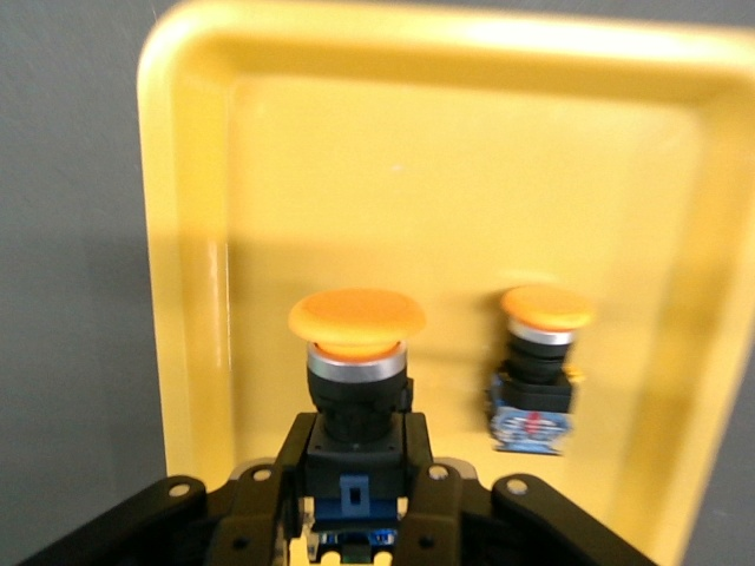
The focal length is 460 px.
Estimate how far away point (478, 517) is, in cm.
10.6
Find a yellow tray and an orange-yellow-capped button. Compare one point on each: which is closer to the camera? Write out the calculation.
Yellow tray: pixel (446, 158), depth ≈ 21.3 cm
Orange-yellow-capped button: pixel (358, 324), depth ≈ 12.7 cm
Depths: 12.7 < 21.3
Closer: orange-yellow-capped button
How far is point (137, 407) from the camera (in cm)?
26.3
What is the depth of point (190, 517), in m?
0.106
